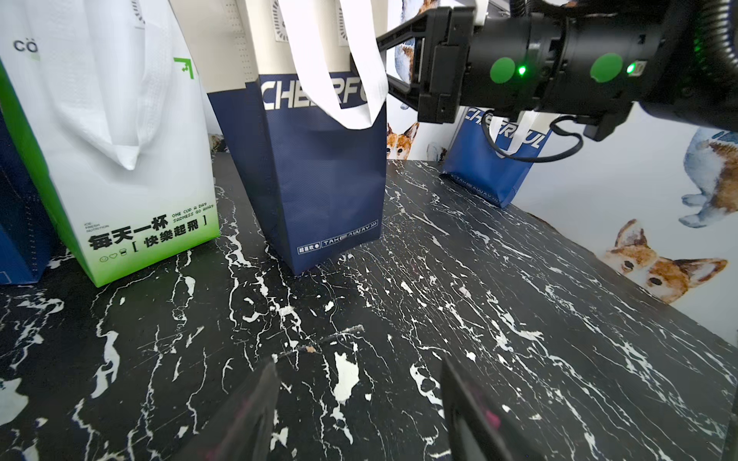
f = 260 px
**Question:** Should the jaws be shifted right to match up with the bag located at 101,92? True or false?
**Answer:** false

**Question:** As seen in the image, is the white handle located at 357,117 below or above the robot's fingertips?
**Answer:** above

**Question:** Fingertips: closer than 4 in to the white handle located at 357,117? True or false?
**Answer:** false

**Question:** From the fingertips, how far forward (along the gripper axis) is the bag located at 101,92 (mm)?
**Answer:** 133 mm

